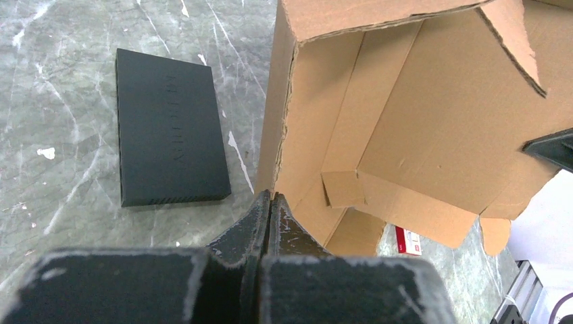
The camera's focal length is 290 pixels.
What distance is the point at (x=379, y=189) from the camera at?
Roughly 0.346 m.
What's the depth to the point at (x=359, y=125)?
About 0.300 m.
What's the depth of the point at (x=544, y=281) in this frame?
0.698 m from the camera.
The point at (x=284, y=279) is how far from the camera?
I'd estimate 0.032 m.
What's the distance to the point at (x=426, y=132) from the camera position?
0.298 m from the camera.
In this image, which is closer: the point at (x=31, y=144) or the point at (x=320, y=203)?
The point at (x=31, y=144) is nearer the lens.
